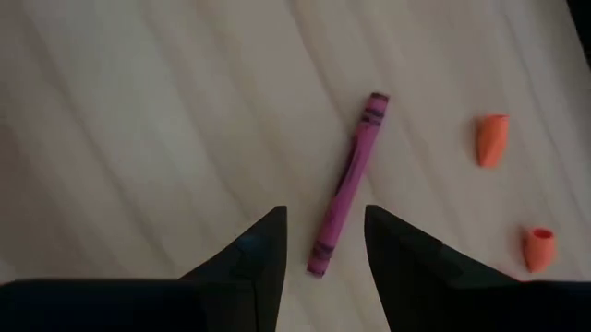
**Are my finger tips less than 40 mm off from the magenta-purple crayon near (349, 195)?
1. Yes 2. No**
1

